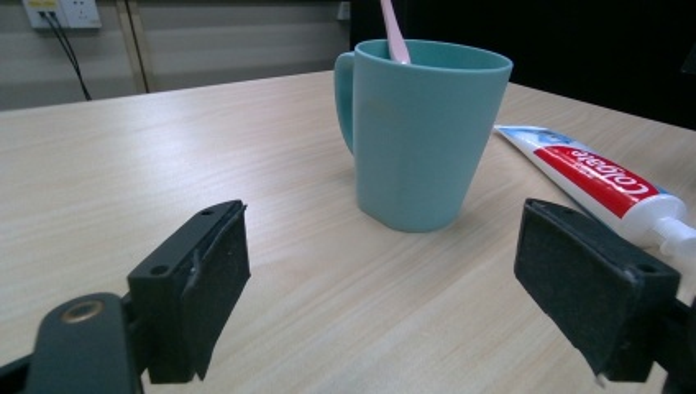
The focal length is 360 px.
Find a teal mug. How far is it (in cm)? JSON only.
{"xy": [419, 130], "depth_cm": 18.1}
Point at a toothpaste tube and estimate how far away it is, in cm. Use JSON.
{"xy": [608, 186], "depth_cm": 23.4}
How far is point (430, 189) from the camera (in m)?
0.20
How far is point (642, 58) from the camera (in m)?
0.78
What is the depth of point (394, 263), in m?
0.20
